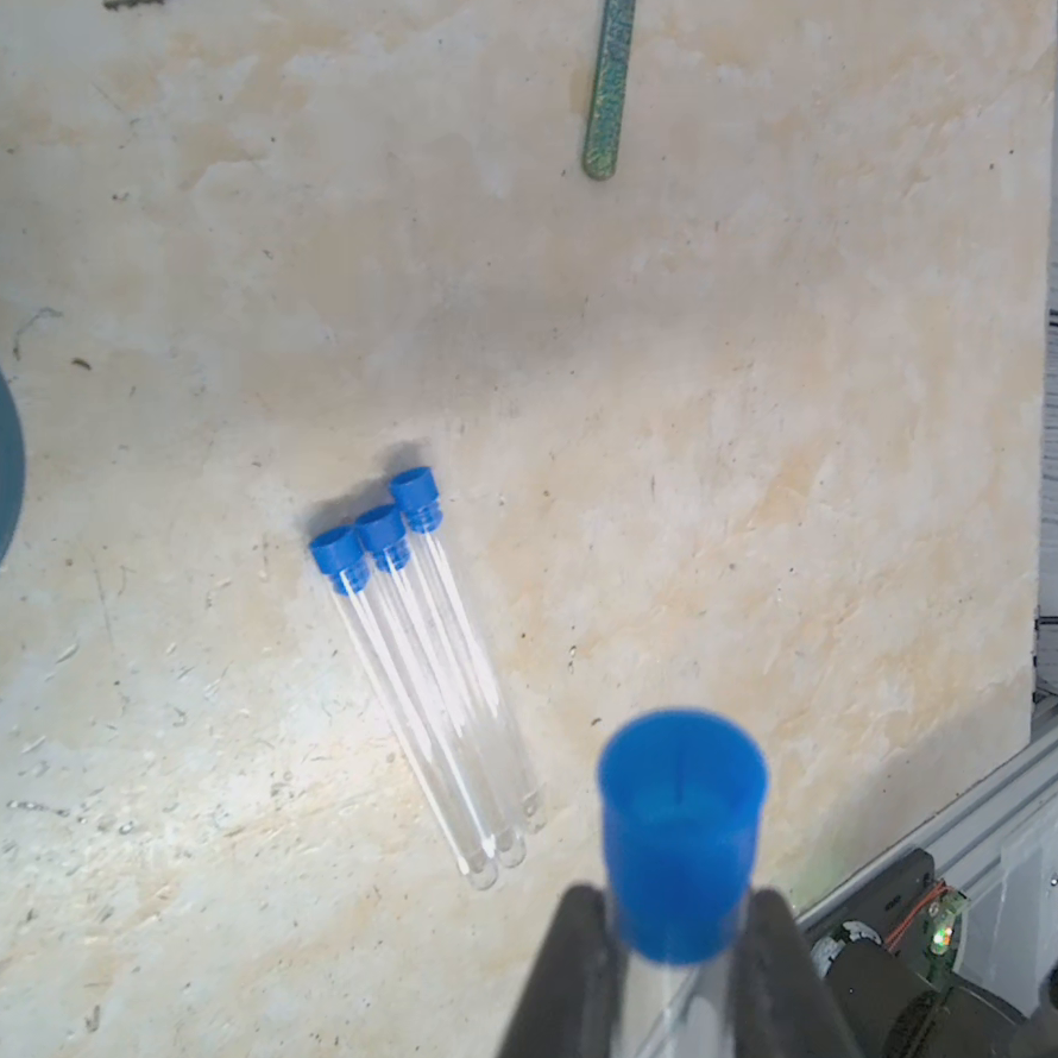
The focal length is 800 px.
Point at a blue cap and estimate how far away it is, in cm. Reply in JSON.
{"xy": [680, 766], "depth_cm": 7.9}
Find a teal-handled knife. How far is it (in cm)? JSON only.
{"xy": [617, 18], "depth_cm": 32.2}
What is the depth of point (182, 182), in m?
0.243
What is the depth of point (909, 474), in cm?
48.5
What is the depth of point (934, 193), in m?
0.463
